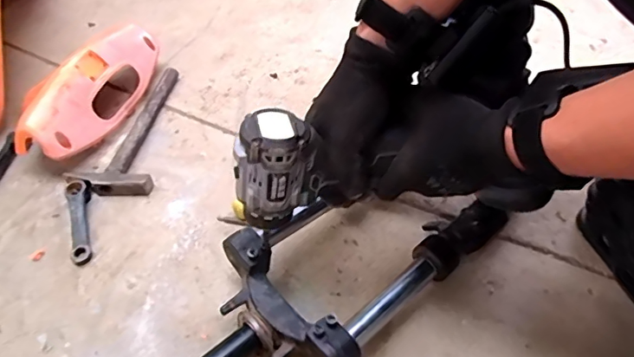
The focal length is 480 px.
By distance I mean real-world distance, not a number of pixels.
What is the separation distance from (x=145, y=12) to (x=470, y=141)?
895mm

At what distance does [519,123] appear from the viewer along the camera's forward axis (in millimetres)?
318

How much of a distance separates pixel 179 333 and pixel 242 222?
6.00 inches

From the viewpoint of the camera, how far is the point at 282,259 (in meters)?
0.564

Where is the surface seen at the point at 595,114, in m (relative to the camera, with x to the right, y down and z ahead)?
(0.155, -0.036, 0.270)

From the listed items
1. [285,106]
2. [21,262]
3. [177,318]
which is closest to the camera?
[177,318]

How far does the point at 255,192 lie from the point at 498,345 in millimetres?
281

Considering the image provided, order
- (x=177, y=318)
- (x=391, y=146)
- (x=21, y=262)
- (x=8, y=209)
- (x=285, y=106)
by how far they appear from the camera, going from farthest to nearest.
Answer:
1. (x=285, y=106)
2. (x=8, y=209)
3. (x=21, y=262)
4. (x=177, y=318)
5. (x=391, y=146)

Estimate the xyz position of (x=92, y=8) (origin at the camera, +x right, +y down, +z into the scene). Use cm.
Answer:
(-48.2, -36.5, 103.9)

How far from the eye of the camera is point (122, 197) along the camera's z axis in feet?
2.109

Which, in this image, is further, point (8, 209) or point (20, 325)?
point (8, 209)

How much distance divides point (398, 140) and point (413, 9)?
10.9cm

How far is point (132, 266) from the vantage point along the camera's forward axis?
22.36 inches

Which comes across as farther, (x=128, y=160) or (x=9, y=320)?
(x=128, y=160)

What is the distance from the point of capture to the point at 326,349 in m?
0.434

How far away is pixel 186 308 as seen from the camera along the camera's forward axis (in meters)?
0.523

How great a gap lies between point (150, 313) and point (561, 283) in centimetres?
44.4

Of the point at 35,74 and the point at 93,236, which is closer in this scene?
the point at 93,236

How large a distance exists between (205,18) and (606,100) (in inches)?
34.57

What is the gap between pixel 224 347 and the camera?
0.458 meters

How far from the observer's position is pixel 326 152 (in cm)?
40.9

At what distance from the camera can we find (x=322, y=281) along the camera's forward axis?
0.546m

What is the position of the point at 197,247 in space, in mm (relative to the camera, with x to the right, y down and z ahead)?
(-143, 82, 577)
